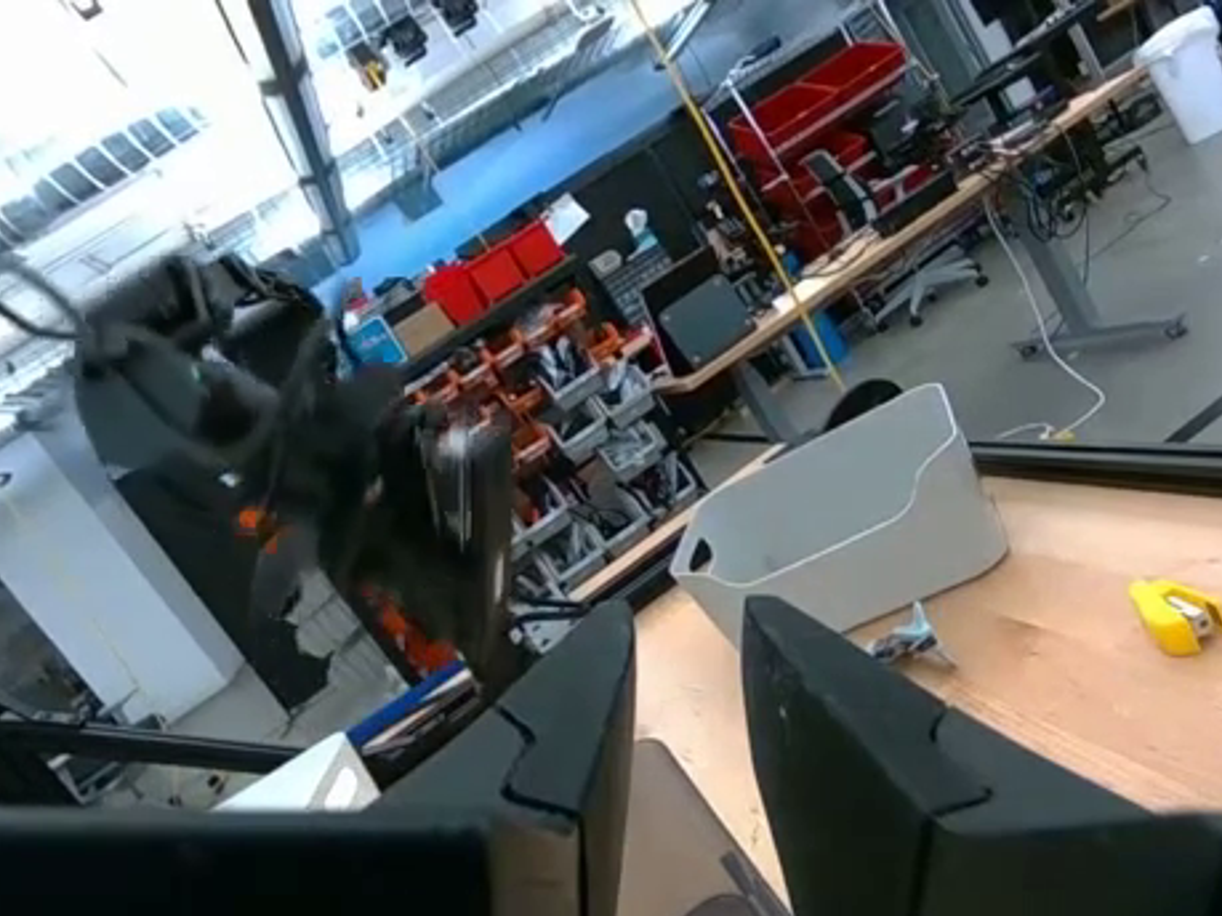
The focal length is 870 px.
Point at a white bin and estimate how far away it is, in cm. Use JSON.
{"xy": [858, 488], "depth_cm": 60.8}
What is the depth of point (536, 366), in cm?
242.6
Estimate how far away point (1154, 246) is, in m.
3.56
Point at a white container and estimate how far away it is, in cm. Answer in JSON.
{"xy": [1178, 54], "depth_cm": 387.4}
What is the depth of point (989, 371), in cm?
341.2
